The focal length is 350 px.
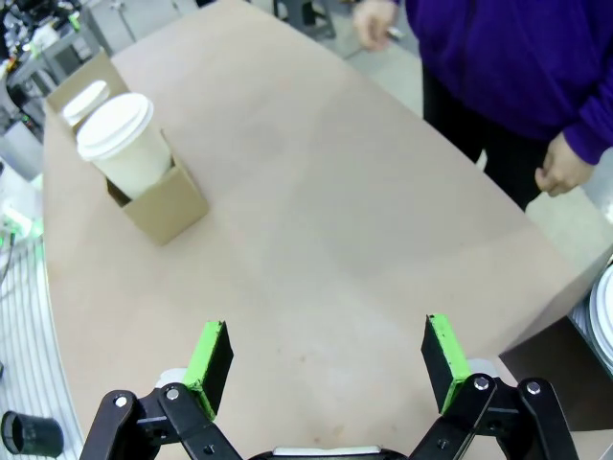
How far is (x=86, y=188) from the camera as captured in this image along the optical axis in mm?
513

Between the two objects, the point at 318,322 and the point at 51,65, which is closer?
the point at 318,322

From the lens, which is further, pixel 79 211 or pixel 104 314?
pixel 79 211

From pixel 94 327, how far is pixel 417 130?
0.504m

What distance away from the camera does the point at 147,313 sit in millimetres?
385

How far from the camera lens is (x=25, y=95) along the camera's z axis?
152.8 centimetres

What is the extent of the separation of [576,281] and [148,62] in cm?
87.4

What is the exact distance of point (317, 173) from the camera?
438 millimetres

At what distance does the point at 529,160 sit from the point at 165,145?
1.807ft

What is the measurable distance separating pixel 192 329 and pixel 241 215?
0.150 m

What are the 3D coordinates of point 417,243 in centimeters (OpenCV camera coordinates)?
(12.1, 0.5, 37.2)

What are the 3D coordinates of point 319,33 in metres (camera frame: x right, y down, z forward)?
(0.090, -1.430, 2.140)

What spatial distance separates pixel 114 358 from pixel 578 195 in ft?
5.853

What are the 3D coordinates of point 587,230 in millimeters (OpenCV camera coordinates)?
(1236, -40, 1186)

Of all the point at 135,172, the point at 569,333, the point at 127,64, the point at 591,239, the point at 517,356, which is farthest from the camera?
the point at 591,239

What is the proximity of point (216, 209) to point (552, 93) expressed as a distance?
1.463 ft

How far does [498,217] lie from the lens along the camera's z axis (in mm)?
370

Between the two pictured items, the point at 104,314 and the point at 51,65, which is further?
the point at 51,65

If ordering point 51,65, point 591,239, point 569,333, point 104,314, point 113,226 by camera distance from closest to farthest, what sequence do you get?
point 569,333 < point 104,314 < point 113,226 < point 591,239 < point 51,65

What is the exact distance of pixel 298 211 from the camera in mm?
416

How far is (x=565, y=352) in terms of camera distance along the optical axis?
19.1 cm

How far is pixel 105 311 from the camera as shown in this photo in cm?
39.6

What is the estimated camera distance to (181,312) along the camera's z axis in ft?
1.241
